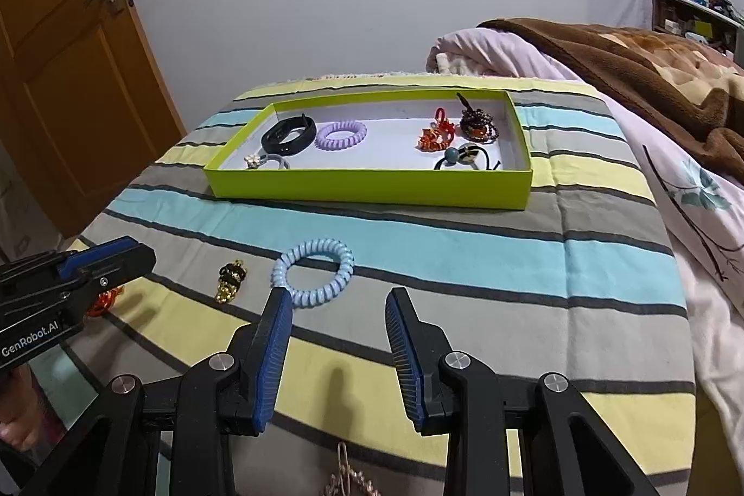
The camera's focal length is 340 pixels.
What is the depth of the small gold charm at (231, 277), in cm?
23.4
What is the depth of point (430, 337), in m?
0.088
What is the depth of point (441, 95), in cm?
32.4
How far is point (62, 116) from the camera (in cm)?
94.1
